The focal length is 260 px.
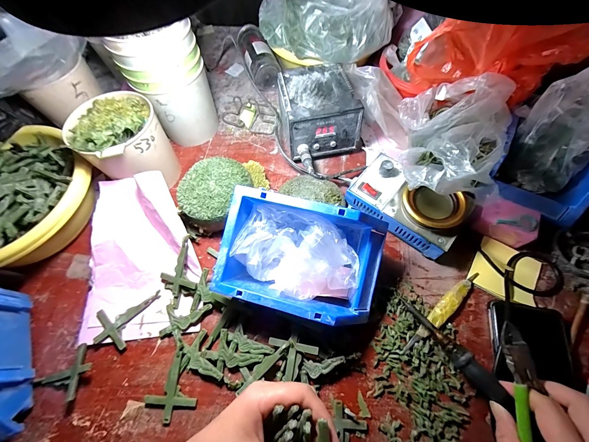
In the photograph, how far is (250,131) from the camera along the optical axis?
0.496 metres

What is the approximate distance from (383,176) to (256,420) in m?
0.328

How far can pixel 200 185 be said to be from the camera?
1.213 ft

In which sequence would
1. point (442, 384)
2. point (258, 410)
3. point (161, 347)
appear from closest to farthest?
1. point (258, 410)
2. point (442, 384)
3. point (161, 347)

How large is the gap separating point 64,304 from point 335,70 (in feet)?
1.768

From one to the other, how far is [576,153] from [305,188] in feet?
1.108

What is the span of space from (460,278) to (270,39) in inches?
19.83

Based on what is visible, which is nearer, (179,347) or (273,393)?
(273,393)

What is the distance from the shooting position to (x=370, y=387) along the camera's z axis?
299mm

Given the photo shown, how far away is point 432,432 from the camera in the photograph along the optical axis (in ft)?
0.904

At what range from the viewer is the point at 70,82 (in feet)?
1.345

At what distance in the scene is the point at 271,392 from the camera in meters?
0.218

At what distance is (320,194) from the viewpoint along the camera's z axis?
38.2cm

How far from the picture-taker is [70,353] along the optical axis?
330 mm

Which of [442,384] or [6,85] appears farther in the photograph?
[6,85]

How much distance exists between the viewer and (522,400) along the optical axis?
0.231 metres

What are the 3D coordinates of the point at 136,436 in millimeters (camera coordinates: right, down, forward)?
(-174, 238, 288)

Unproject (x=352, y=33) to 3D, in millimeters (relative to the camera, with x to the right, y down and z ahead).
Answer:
(92, -295, 411)

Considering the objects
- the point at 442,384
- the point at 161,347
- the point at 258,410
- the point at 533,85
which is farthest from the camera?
the point at 533,85

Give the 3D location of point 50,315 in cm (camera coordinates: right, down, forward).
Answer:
(-33.1, 12.8, 35.4)

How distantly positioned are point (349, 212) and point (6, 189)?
409 mm

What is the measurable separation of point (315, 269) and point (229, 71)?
1.687ft

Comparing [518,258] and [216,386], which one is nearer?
[216,386]
